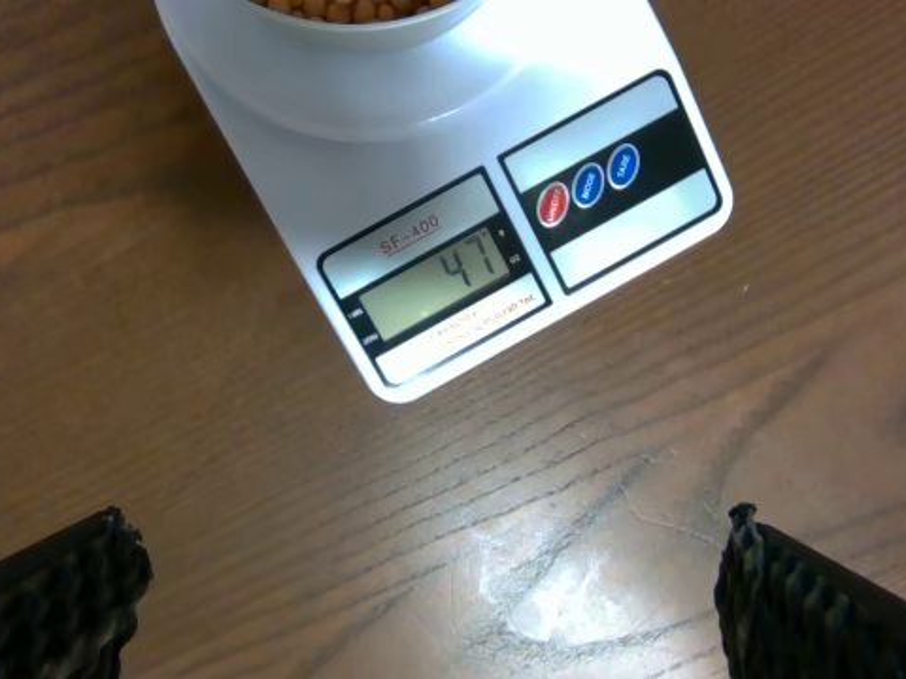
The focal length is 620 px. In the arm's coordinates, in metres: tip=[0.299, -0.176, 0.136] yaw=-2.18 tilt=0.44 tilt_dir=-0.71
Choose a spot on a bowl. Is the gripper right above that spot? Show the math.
Bowl: pixel (401, 34)
Spot straight below the gripper: (416, 419)
Gap right in the image: about -0.008 m
Gap up in the image: about 0.119 m
Image right, in the arm's axes = (cos(yaw), sin(yaw)) = (cos(-2.18), sin(-2.18)) = (-0.572, -0.820)
Image up, in the arm's axes = (-sin(yaw), cos(yaw)) = (0.820, -0.572)
Move = gap right * image right + gap up * image up = -0.008 * (-0.572, -0.820) + 0.119 * (0.820, -0.572) = (0.102, -0.062) m
New position = tip + move = (0.299, -0.176) + (0.102, -0.062) = (0.401, -0.238) m
Length of the move = sqrt(0.102^2 + (-0.062)^2) = 0.119 m
Lined up (within 0.02 m)? 0.119 >= 0.02, so no
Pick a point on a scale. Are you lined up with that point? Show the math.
Scale: pixel (484, 170)
Spot straight below the gripper: (416, 419)
Gap right in the image: about 0.022 m
Gap up in the image: about 0.091 m
Image right, in the arm's axes = (cos(yaw), sin(yaw)) = (cos(-2.18), sin(-2.18)) = (-0.572, -0.820)
Image up, in the arm's axes = (-sin(yaw), cos(yaw)) = (0.820, -0.572)
Move = gap right * image right + gap up * image up = 0.022 * (-0.572, -0.820) + 0.091 * (0.820, -0.572) = (0.062, -0.070) m
New position = tip + move = (0.299, -0.176) + (0.062, -0.070) = (0.361, -0.246) m
Length of the move = sqrt(0.062^2 + (-0.070)^2) = 0.094 m
Lined up (within 0.02 m)? 0.094 >= 0.02, so no
